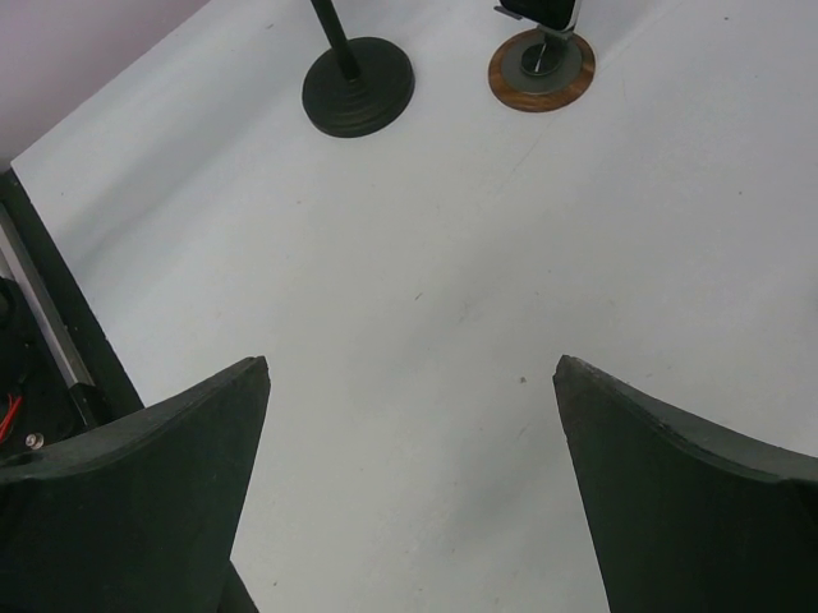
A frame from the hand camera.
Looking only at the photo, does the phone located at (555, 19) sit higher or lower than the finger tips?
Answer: Higher
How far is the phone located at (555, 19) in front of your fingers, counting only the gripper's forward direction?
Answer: 325 mm
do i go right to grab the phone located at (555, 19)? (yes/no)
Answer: Yes
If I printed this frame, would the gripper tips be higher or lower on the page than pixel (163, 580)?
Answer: Higher
